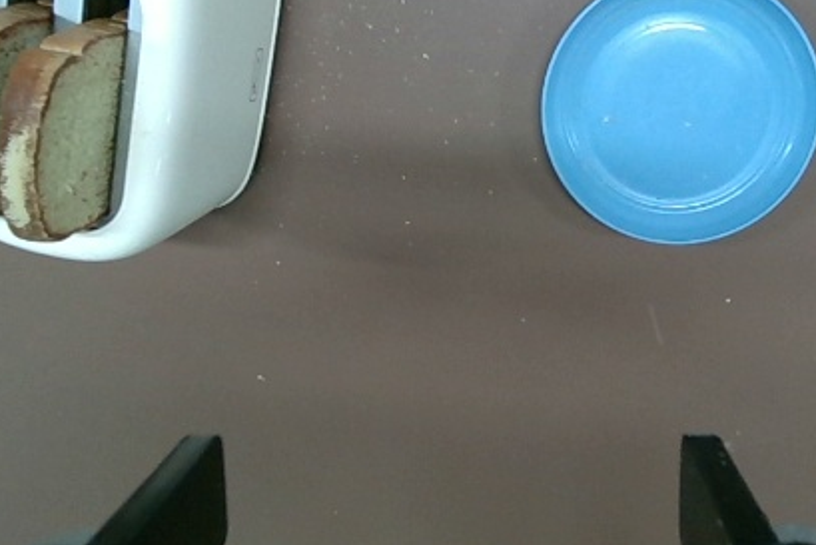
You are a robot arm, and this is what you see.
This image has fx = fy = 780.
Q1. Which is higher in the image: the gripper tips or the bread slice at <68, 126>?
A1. the bread slice at <68, 126>

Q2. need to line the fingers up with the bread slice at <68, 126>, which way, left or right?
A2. left

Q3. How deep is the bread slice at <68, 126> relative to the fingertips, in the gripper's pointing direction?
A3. 22.0 centimeters

